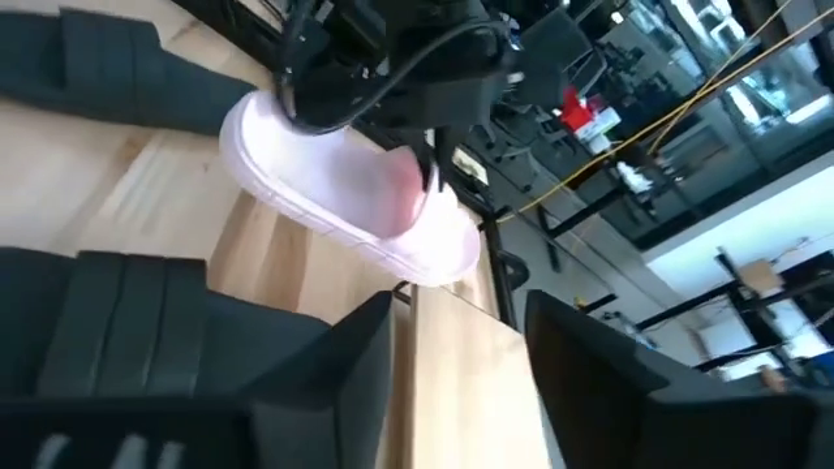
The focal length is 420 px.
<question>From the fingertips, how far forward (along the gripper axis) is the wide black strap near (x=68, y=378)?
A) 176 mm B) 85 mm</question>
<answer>B) 85 mm</answer>
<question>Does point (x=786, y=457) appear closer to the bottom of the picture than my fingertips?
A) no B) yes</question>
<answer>B) yes</answer>
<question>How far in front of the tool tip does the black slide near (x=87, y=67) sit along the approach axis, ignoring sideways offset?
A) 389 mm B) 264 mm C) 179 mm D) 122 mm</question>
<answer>B) 264 mm</answer>
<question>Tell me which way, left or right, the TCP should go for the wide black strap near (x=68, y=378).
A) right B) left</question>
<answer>B) left</answer>
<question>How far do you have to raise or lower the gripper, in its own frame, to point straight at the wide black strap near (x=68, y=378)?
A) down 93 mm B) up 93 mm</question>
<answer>A) down 93 mm</answer>
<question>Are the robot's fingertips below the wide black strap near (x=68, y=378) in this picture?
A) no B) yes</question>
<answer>A) no</answer>
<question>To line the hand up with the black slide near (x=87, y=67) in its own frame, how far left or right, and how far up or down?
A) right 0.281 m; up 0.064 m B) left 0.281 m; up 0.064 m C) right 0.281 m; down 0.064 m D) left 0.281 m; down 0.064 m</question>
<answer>B) left 0.281 m; up 0.064 m</answer>
